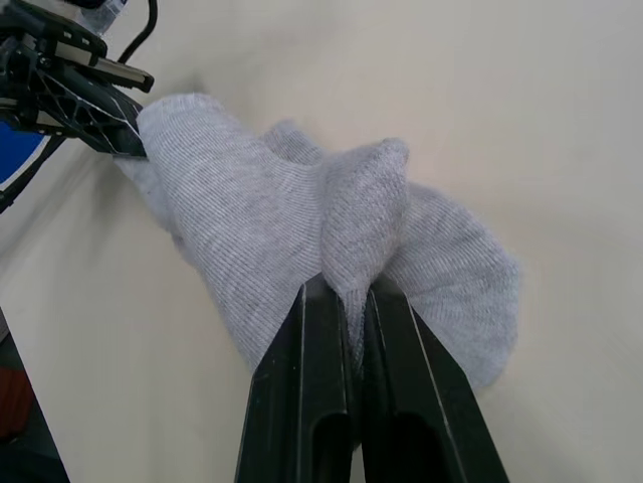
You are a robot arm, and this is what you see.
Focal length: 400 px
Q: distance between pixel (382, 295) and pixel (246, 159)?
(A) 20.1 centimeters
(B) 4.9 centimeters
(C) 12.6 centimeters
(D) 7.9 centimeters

(D) 7.9 centimeters

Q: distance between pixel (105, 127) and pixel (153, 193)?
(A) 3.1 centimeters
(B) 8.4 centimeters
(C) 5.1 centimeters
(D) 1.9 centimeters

(C) 5.1 centimeters

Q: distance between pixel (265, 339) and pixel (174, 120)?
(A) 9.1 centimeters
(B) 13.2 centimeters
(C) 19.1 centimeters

(A) 9.1 centimeters

